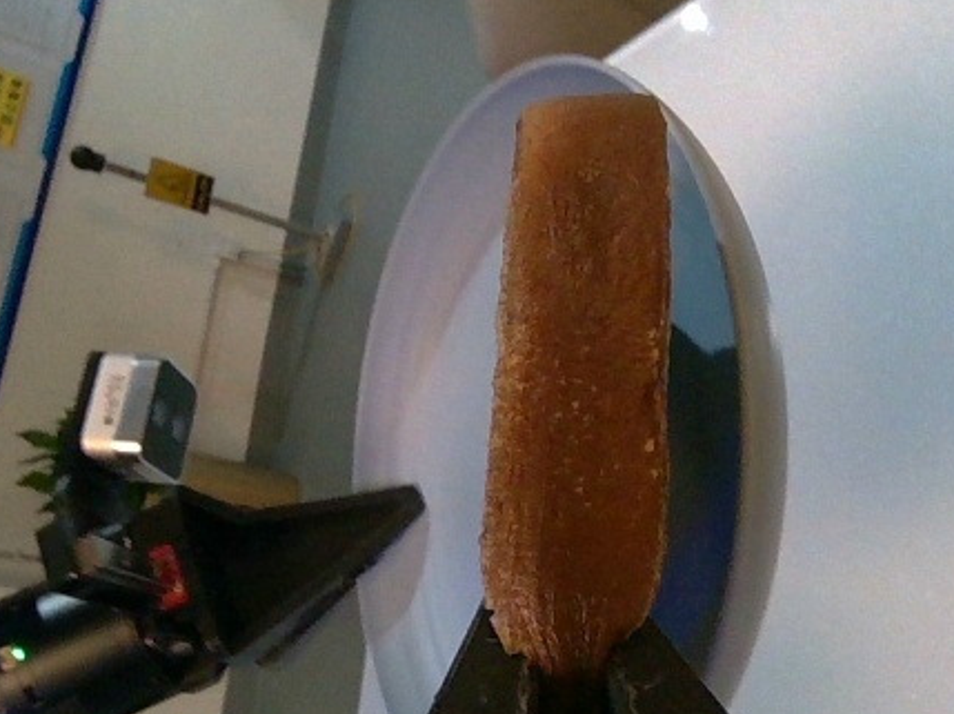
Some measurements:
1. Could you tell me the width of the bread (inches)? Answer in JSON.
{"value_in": 0.7}
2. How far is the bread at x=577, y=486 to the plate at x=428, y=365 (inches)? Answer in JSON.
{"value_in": 8.3}
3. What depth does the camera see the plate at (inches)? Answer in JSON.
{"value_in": 11.6}
